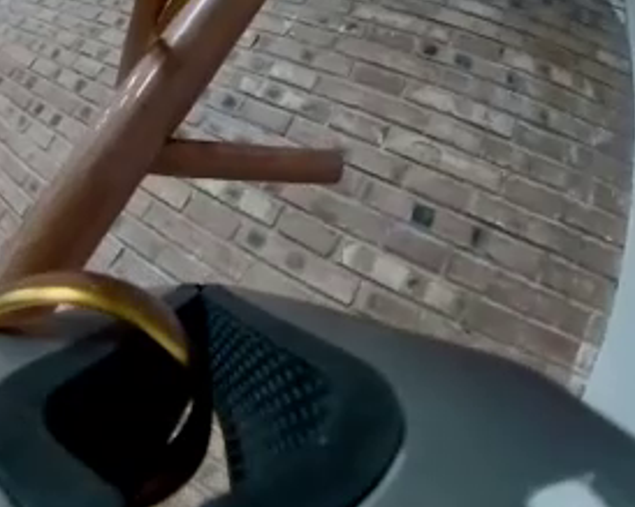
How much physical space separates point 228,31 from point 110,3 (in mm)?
1023

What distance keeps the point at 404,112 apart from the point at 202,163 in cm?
63.0

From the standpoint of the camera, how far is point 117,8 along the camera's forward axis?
0.72 m

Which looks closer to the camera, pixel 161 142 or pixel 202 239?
pixel 161 142

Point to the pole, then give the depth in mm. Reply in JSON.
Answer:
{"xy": [147, 109], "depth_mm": 119}

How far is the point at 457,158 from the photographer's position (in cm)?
67.2

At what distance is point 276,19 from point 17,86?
0.81 meters

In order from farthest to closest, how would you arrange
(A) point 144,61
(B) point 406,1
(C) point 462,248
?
(B) point 406,1 → (C) point 462,248 → (A) point 144,61

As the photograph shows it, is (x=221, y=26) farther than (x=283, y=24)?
No

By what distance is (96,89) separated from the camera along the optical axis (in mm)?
689

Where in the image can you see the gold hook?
(61, 295)

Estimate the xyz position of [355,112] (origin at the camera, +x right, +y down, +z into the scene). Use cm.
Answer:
(8.8, -27.4, 68.1)

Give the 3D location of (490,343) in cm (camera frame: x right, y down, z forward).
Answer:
(29.5, 16.4, 64.1)

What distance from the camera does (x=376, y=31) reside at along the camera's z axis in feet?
2.31

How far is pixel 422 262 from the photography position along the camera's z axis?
65.3cm

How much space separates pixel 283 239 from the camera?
65.7 centimetres

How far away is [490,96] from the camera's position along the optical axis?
2.254 feet

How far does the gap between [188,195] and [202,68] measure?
572 millimetres

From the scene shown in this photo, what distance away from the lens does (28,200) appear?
2.155ft
